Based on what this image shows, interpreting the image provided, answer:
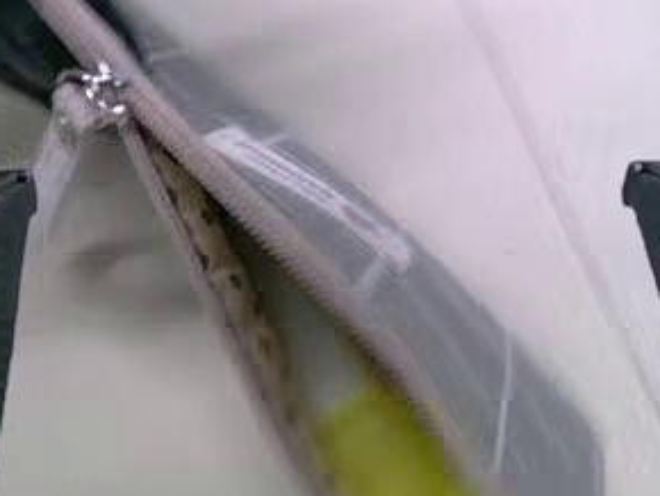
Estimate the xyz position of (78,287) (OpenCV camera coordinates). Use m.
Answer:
(-0.063, 0.010, 0.224)

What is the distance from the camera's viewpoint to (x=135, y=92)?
0.536 ft

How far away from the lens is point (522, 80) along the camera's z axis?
346mm

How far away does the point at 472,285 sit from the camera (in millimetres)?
292

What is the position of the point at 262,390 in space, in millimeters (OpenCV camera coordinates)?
(-16, 33, 216)

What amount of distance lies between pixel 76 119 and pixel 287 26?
156mm

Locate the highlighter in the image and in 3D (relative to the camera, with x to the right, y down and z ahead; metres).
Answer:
(401, 490), at (0.015, 0.053, 0.209)

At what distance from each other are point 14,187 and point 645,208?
70 mm

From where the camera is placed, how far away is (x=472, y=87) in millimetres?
333

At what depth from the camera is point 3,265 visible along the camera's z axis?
0.090 metres

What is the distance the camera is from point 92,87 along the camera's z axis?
161mm

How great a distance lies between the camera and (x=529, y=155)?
12.98 inches

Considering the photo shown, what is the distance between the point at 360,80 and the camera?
30.9 centimetres
